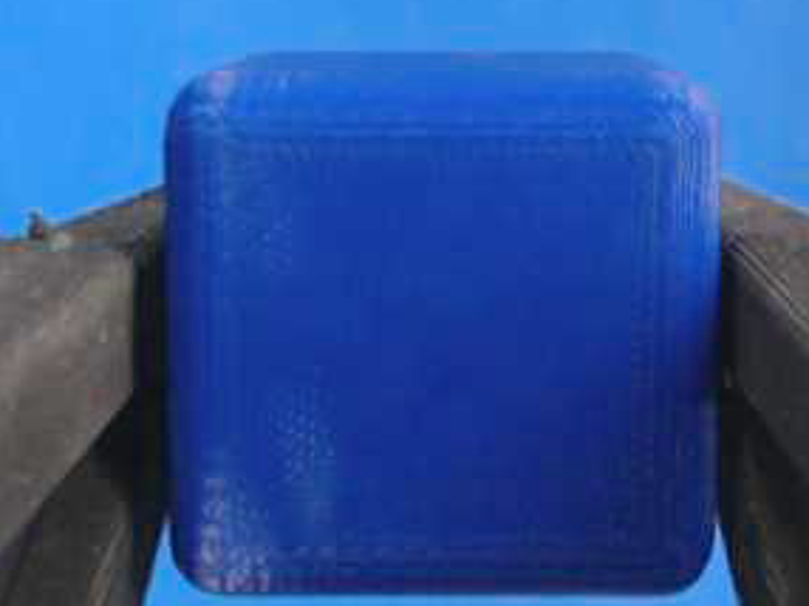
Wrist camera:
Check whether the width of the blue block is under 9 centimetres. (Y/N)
Y
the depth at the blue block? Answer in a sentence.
The blue block is at a depth of 13.5 centimetres.
